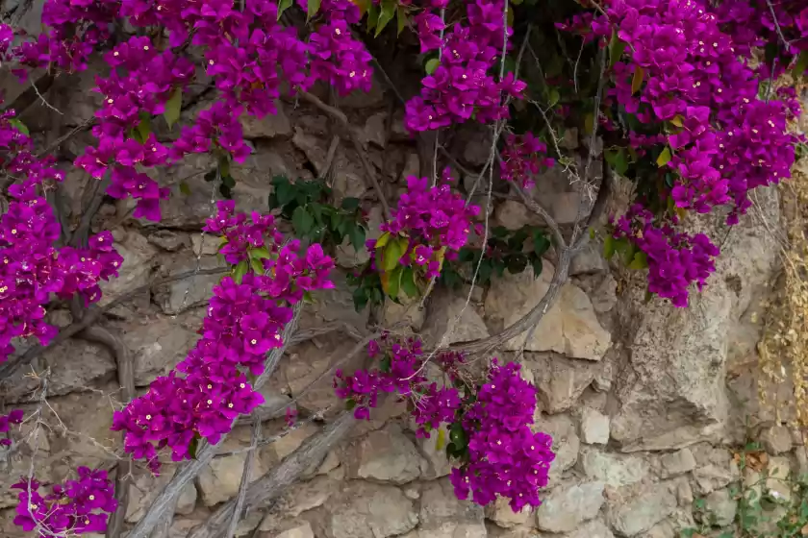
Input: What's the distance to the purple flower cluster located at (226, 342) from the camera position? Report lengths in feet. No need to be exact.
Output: 6 ft
